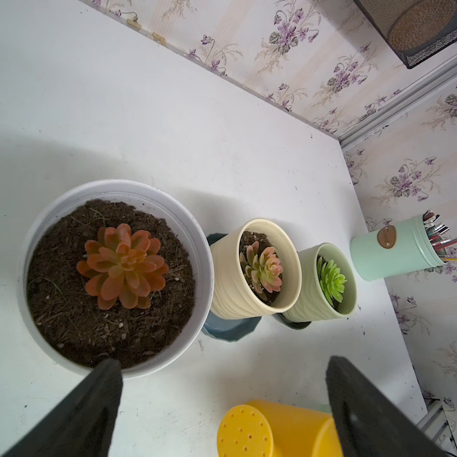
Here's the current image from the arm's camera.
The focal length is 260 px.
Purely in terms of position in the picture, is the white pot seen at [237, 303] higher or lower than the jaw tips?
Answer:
Higher
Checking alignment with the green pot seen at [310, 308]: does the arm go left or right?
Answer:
Right
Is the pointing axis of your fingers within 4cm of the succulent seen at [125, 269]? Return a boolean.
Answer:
False
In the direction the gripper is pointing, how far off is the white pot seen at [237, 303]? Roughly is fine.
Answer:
About 15cm
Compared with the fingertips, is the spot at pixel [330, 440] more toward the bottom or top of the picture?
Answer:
Bottom
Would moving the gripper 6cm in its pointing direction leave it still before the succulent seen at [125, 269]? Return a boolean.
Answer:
True
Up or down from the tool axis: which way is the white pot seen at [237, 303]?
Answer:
Down
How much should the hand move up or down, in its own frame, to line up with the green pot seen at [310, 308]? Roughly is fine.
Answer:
Down: 17cm
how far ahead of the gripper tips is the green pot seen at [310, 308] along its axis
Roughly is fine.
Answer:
About 21cm
